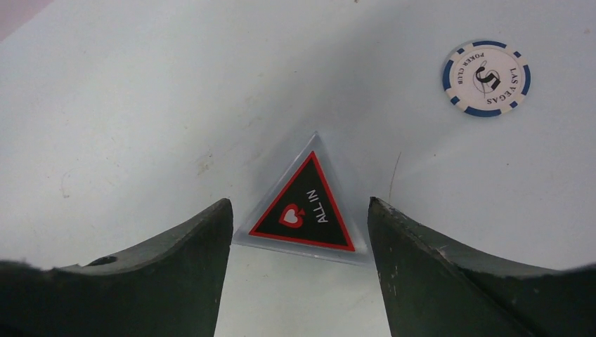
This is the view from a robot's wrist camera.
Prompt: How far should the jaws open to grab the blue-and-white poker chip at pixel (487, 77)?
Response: 1.6 inches

